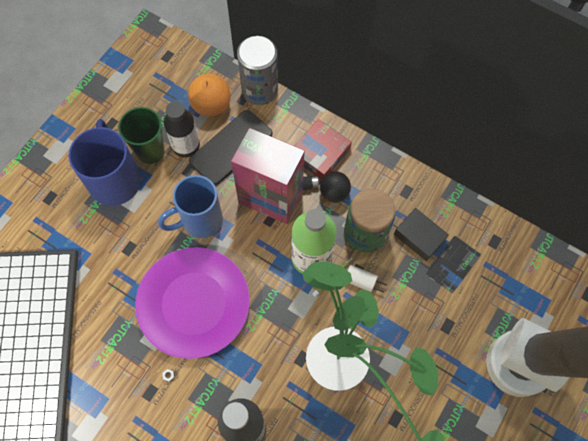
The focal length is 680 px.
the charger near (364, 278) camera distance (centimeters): 108.5
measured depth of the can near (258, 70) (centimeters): 111.3
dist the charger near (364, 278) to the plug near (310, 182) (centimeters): 18.8
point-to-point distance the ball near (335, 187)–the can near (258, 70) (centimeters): 23.0
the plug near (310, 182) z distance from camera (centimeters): 114.5
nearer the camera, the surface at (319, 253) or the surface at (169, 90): surface at (319, 253)
